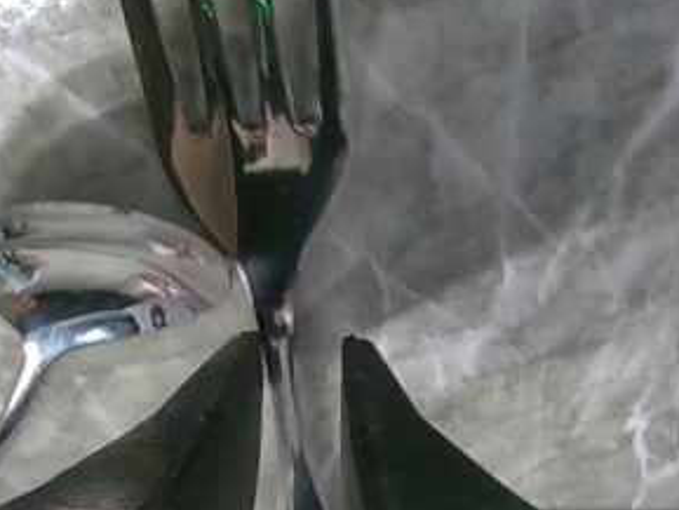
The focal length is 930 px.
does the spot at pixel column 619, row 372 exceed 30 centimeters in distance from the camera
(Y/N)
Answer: N
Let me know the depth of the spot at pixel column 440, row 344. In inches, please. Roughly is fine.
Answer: I'd say 6 inches.
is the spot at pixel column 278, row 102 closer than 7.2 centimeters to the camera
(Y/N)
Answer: N
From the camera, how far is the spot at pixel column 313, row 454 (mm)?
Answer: Estimated at 180 millimeters.
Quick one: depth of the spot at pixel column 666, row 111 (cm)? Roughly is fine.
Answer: I'd estimate 13 centimeters.
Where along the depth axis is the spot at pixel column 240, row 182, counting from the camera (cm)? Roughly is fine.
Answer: Its depth is about 13 centimeters.
